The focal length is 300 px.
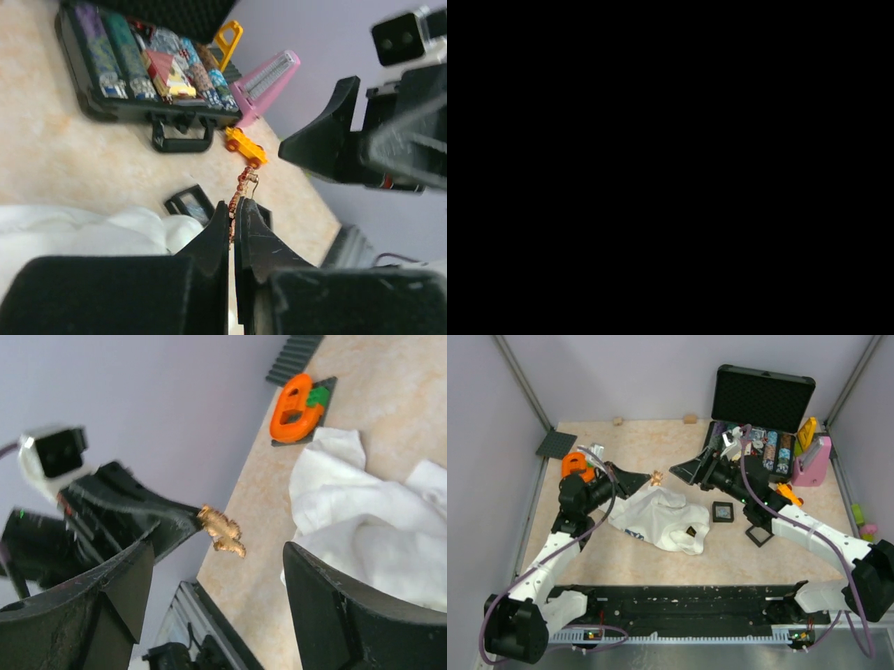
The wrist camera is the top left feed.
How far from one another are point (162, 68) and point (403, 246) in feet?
2.530

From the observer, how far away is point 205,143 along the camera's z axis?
1.905ft

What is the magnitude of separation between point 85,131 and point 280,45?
1.954 feet

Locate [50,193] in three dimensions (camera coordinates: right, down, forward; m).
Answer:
(-0.210, 0.031, 0.374)

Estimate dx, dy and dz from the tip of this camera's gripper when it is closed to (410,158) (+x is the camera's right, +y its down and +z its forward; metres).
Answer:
(0.106, -0.025, 0.028)

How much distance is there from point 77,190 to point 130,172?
0.087 meters

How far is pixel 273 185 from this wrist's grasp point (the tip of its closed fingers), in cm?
56.1

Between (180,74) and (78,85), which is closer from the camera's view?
(78,85)

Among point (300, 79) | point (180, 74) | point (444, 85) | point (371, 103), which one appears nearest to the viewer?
point (444, 85)

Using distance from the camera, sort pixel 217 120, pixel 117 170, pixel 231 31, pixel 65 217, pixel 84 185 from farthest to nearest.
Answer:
pixel 231 31 → pixel 217 120 → pixel 117 170 → pixel 84 185 → pixel 65 217

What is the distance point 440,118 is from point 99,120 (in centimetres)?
43.0

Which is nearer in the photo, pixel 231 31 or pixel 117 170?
pixel 117 170

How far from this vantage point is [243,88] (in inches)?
27.35

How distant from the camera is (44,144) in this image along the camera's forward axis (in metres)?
0.402

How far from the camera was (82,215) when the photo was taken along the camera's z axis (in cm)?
37.6

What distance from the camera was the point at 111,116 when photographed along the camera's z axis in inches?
18.16

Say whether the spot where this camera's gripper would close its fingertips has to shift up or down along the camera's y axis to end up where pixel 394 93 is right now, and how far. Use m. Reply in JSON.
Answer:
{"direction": "up", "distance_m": 0.082}

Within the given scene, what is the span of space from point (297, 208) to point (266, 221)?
5.99 inches

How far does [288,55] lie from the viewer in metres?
0.629

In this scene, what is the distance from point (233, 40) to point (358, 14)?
30.8 cm

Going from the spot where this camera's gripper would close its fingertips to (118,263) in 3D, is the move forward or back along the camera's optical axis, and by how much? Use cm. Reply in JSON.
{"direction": "back", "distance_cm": 11.5}

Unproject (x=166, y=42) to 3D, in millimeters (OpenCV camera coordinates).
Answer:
(-111, -244, 596)

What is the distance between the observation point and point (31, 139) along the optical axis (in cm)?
39.4

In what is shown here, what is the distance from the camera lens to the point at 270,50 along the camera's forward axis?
84.8cm

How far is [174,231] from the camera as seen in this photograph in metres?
0.352

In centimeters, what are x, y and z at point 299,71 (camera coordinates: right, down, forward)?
(20.9, -26.6, 82.1)

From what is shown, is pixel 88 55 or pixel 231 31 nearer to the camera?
pixel 88 55
